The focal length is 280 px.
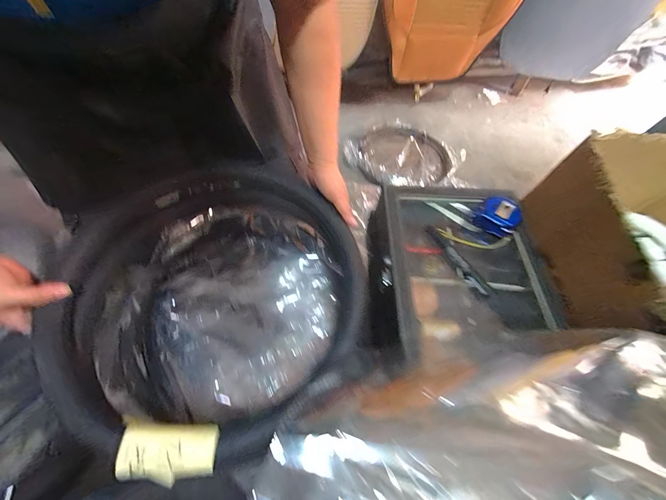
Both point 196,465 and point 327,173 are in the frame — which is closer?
point 196,465

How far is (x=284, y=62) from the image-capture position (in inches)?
15.03

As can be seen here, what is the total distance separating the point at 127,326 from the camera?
460mm

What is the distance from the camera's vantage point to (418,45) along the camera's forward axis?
1.255m

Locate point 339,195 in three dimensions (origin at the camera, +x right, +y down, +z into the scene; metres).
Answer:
(0.011, -0.085, 0.439)

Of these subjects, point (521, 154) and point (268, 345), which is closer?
point (268, 345)

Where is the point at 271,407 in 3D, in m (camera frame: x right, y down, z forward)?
(-0.109, 0.280, 0.504)

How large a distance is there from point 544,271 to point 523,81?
4.855ft

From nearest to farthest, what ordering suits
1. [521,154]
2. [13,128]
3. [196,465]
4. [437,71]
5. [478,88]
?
1. [196,465]
2. [13,128]
3. [437,71]
4. [521,154]
5. [478,88]

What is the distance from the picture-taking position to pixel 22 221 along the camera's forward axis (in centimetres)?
63.6

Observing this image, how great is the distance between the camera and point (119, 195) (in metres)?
0.483

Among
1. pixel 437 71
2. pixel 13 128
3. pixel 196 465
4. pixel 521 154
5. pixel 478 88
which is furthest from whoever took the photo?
pixel 478 88

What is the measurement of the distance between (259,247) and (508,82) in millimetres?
1512

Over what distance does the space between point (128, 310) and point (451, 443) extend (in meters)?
0.560

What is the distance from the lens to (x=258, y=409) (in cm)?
49.6

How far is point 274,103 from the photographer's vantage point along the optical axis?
0.521 m

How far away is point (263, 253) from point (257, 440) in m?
0.325

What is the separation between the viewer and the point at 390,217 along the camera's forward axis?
1.544ft

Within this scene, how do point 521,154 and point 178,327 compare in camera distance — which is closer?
point 178,327

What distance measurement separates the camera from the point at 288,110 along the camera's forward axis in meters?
0.548

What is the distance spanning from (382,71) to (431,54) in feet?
0.782

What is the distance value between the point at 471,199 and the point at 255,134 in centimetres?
40.2

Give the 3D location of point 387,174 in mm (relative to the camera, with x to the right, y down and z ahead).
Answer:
(220, -305, 1152)
